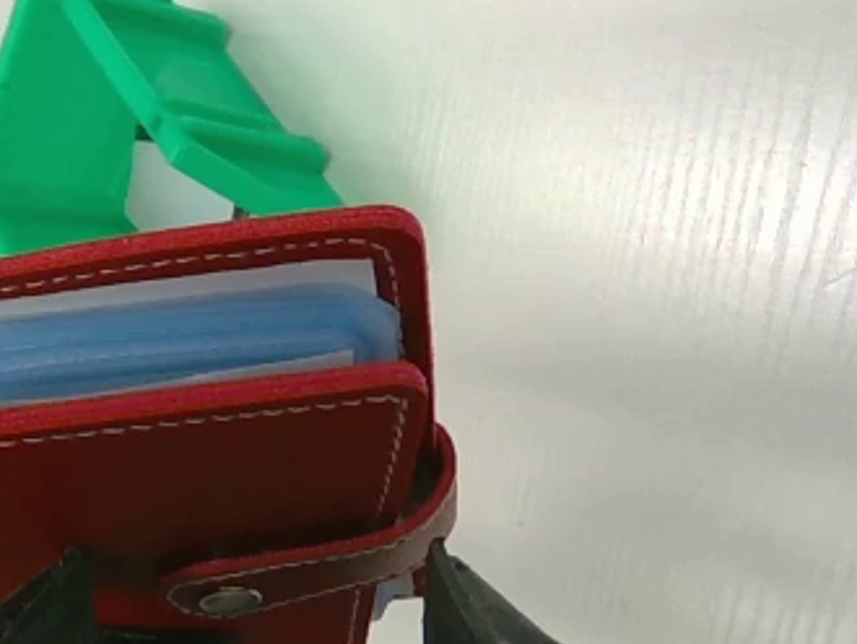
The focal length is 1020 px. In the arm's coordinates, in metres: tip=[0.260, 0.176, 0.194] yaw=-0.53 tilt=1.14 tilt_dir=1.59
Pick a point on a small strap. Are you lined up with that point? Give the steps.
Small strap: pixel (266, 580)
Going straight down, the gripper lands at: (309, 570)
Offset right in the image ≈ -0.003 m
Offset up in the image ≈ -0.002 m
Image right, in the arm's axes = (cos(yaw), sin(yaw)) = (cos(-0.53), sin(-0.53)) = (0.863, -0.506)
Image up, in the arm's axes = (-sin(yaw), cos(yaw)) = (0.506, 0.863)
Move = offset right × image right + offset up × image up = -0.003 × (0.863, -0.506) + (-0.002) × (0.506, 0.863) = (-0.004, 0.000) m
Target = tip + move = (0.260, 0.176) + (-0.004, 0.000) = (0.256, 0.176) m
Distance to move = √((-0.004)² + 0.000²) = 0.004 m
Lined up (within 0.02 m)? 0.004 < 0.02, so yes
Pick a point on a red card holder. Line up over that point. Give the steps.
Red card holder: pixel (248, 507)
Going straight down, the gripper lands at: (309, 570)
Offset right in the image ≈ 0.009 m, ignoring height (the point only appears left of the landing spot because of the viewpoint)
Offset up in the image ≈ 0.011 m
Image right, in the arm's axes = (cos(yaw), sin(yaw)) = (cos(-0.53), sin(-0.53)) = (0.863, -0.506)
Image up, in the arm's axes = (-sin(yaw), cos(yaw)) = (0.506, 0.863)
Move = offset right × image right + offset up × image up = 0.009 × (0.863, -0.506) + 0.011 × (0.506, 0.863) = (0.013, 0.005) m
Target = tip + move = (0.260, 0.176) + (0.013, 0.005) = (0.273, 0.181) m
Distance to move = √(0.013² + 0.005²) = 0.014 m
Already lined up (within 0.02 m)? 0.014 < 0.02, so yes
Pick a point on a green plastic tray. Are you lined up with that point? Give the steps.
Green plastic tray: pixel (102, 61)
Going straight down, the gripper lands at: (309, 570)
Offset right in the image ≈ -0.206 m
Offset up in the image ≈ 0.162 m
Image right, in the arm's axes = (cos(yaw), sin(yaw)) = (cos(-0.53), sin(-0.53)) = (0.863, -0.506)
Image up, in the arm's axes = (-sin(yaw), cos(yaw)) = (0.506, 0.863)
Move = offset right × image right + offset up × image up = -0.206 × (0.863, -0.506) + 0.162 × (0.506, 0.863) = (-0.096, 0.244) m
Target = tip + move = (0.260, 0.176) + (-0.096, 0.244) = (0.164, 0.420) m
Distance to move = √((-0.096)² + 0.244²) = 0.262 m
Lined up (within 0.02 m)? 0.262 ≥ 0.02, so no
